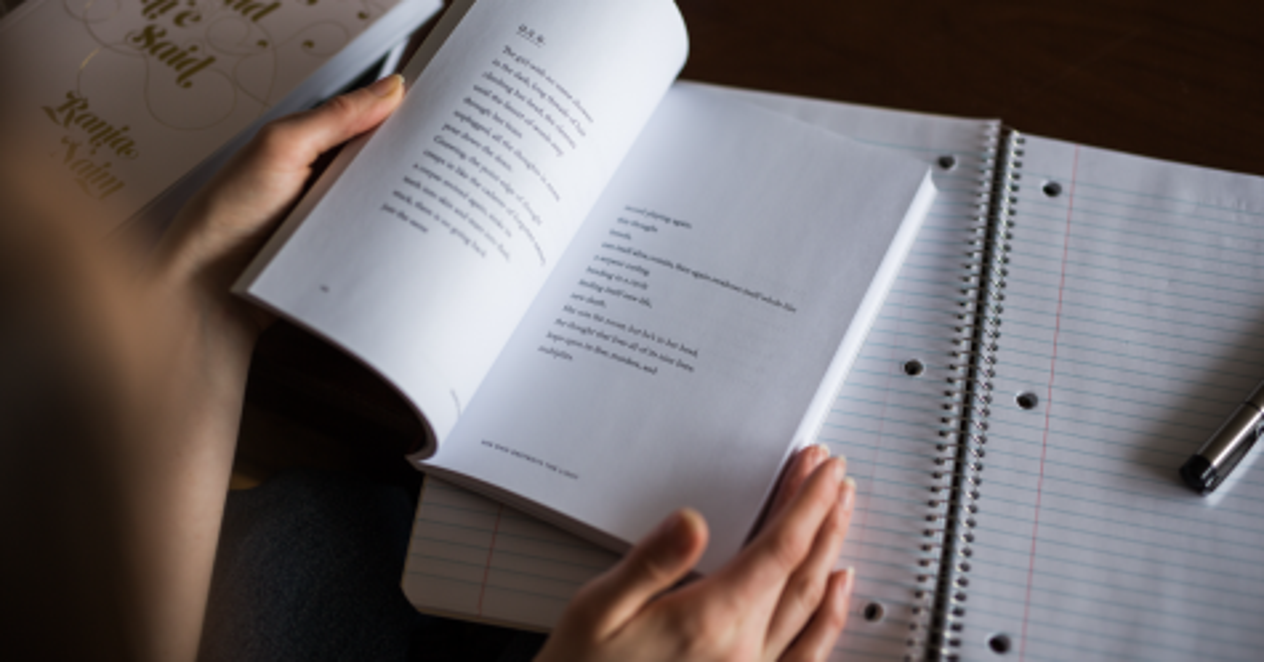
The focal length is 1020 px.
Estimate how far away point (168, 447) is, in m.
0.402
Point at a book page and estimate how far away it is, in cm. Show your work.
Pixel: (690, 323)
Edge pixels: (541, 503), (839, 142)
Size in pixels = sqrt((839 - 541)**2 + (503 - 142)**2) = 468 px
Actual size ~ 18.5 cm
Depth = focal length * actual size / size in pixels = 1020 * 18.5 / 468 = 40.3 cm
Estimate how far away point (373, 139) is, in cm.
39.1
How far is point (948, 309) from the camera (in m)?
0.421
